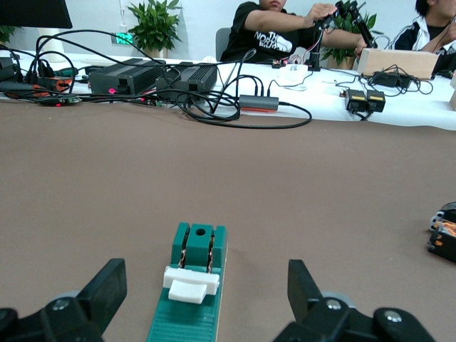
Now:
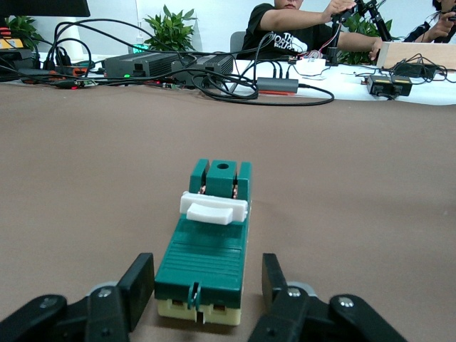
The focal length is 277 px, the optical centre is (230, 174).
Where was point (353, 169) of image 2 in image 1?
[320, 209]
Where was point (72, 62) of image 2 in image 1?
[55, 70]
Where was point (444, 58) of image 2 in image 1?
[419, 67]
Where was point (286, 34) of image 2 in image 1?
[271, 33]
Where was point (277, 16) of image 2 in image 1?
[261, 17]
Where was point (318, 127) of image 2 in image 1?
[294, 157]
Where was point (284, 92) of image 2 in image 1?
[265, 109]
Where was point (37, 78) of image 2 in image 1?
[20, 94]
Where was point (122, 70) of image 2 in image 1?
[106, 84]
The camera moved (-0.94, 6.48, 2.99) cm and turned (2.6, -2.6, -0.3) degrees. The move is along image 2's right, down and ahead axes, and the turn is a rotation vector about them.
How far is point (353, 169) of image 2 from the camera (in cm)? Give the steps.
In image 1: (320, 209)
Lens distortion: small
Without the rotation = (320, 209) rotated by (-2.6, 2.6, 0.3) degrees = (335, 223)
Shift in y = 223 − 169 = 54 px
Pixels from centre = 223 − 174 = 49 px
Depth = (focal length × move down − pixels from centre × move ahead) ÷ shift = (277 × 6.48 − 49 × 2.99) ÷ 54 = (1794.96 − 146.51) ÷ 54 = 1648.45 ÷ 54 = 30.5 cm
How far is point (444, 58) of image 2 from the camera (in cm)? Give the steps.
In image 1: (419, 67)
Lens distortion: small
Without the rotation = (419, 67) rotated by (-2.6, 2.6, 0.3) degrees = (435, 79)
Shift in y = 79 − 58 = 21 px
Pixels from centre = 79 − 174 = -95 px
Depth = (focal length × move down − pixels from centre × move ahead) ÷ shift = (277 × 6.48 − (-95) × 2.99) ÷ 21 = (1794.96 − (-284.05)) ÷ 21 = 2079.01 ÷ 21 = 99.0 cm
